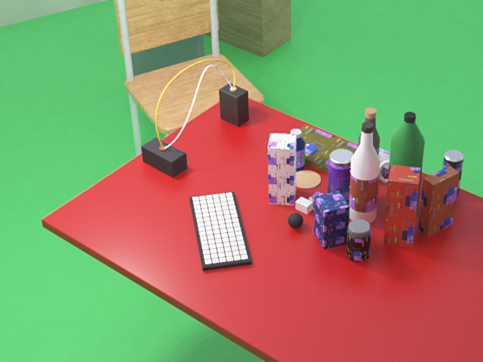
how far is it the block at (303,205) to the box at (331,219)
About 0.18m
Taking 1m as the threshold, is the bottle at (364,178) beyond it from the camera? Write 1 for yes and 0 for no.
1
Any idea how far the bottle at (364,178) is from point (10,253)?
About 1.74m
Can you tell me whether point (455,81) or the box at (331,219) is closer to the camera?
The box at (331,219)
Distance from camera to the block at (303,205): does it exceed 1m? Write 1 for yes and 0 for no.
1
What distance separates point (10,253) from the camera?
About 3.76m
More than 3.6m between the camera and point (395,239)? Write 1 for yes and 0 for no.
0
